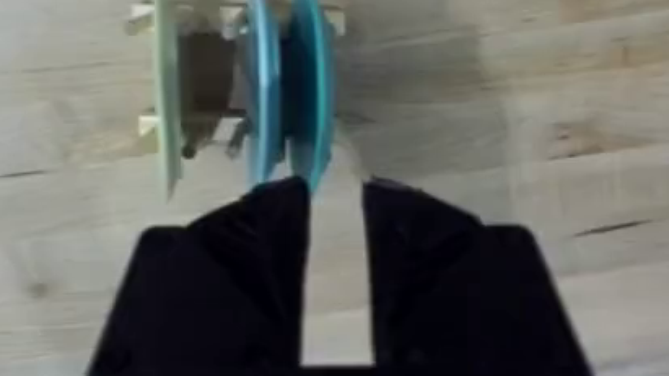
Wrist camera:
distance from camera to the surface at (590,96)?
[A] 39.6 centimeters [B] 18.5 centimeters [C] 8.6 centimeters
[A]
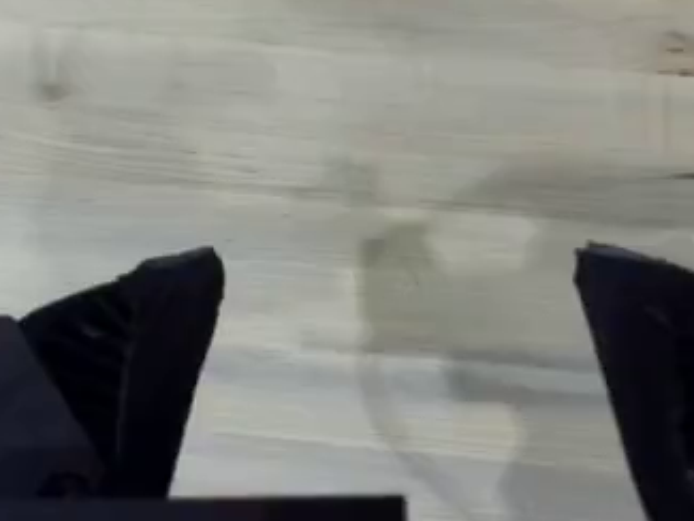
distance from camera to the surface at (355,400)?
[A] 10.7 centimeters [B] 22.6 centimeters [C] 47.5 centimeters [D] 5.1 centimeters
[C]
